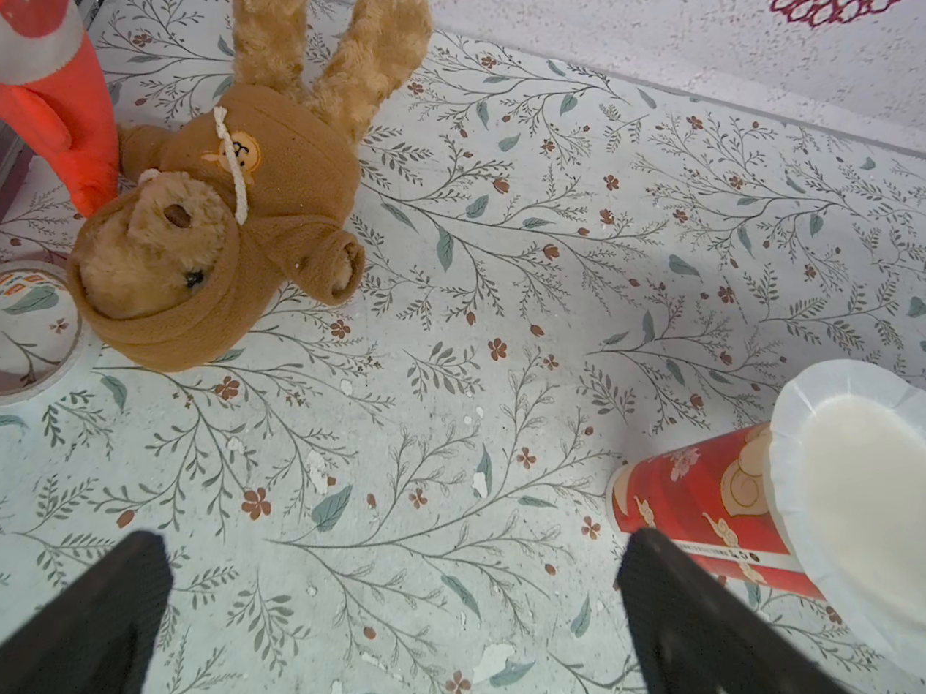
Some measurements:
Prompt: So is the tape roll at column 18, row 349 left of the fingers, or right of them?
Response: left

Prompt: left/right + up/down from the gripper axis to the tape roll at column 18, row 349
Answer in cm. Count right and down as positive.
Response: (-26.0, 10.1)

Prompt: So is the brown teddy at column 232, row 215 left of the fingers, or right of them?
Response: left

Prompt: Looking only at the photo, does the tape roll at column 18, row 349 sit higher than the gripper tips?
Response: yes

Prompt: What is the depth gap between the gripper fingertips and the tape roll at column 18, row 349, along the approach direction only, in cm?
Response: 21.2

